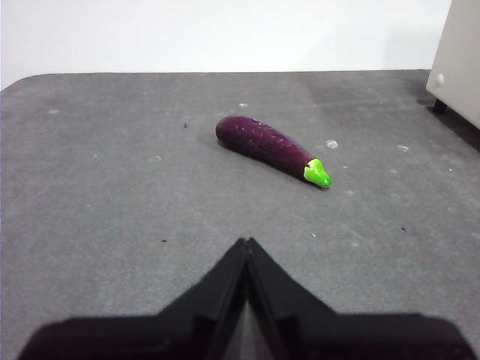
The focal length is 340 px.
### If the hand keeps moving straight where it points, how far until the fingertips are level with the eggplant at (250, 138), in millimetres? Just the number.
297

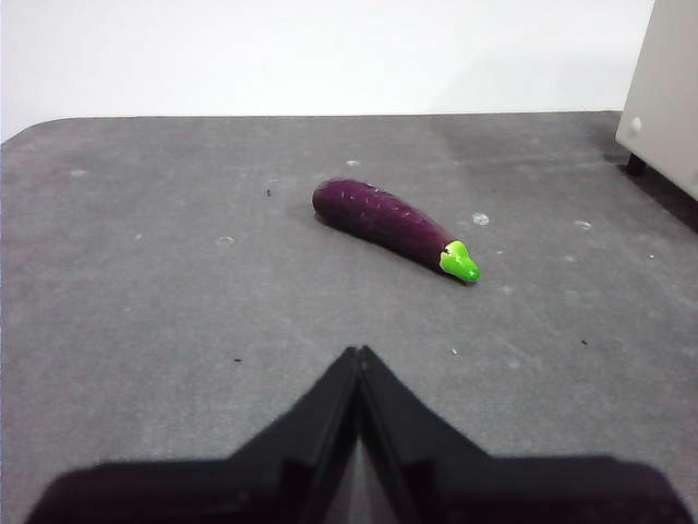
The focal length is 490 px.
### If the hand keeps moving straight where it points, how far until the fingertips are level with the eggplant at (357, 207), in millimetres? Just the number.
301

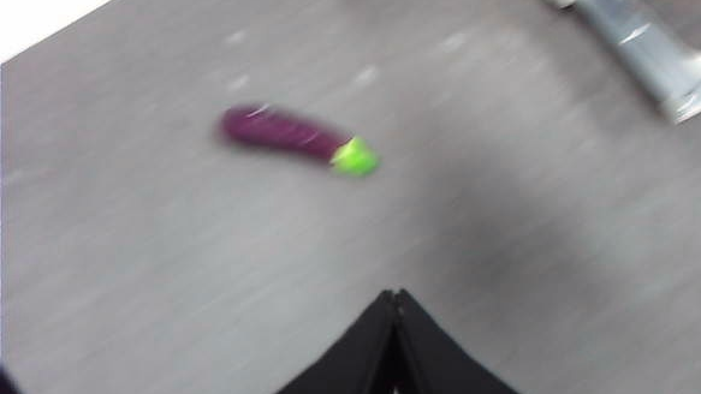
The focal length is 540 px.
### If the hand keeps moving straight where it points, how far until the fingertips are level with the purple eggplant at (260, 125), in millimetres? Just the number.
404

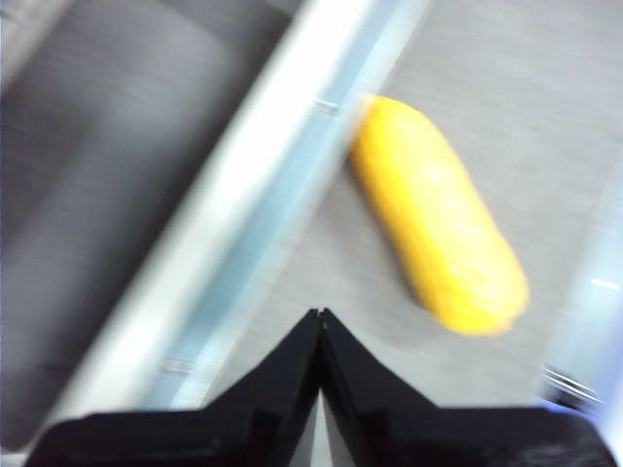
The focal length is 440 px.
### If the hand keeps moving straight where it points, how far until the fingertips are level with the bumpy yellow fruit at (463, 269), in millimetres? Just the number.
94

